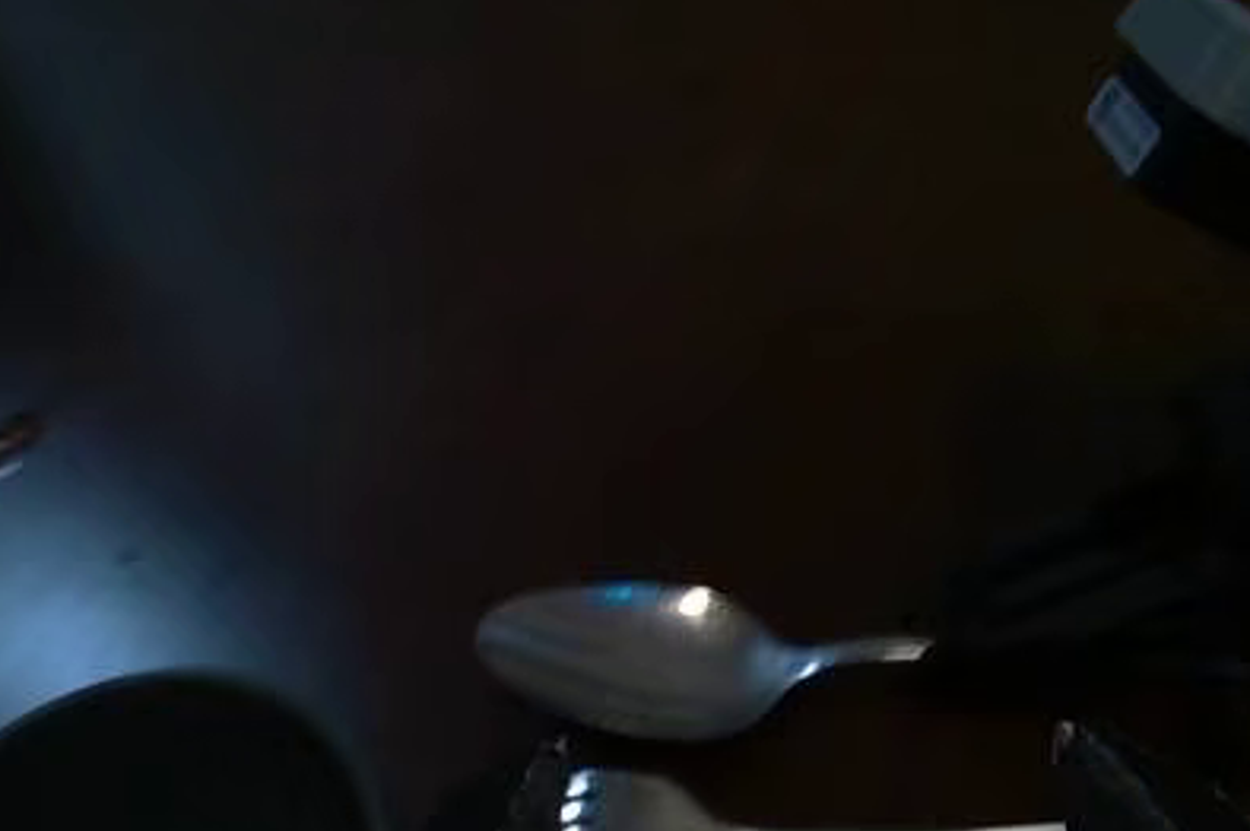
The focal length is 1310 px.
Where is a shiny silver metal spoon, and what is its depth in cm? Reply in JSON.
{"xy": [629, 658], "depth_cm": 28.0}
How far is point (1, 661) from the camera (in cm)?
32.9
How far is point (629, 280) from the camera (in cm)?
37.3
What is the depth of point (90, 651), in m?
0.33
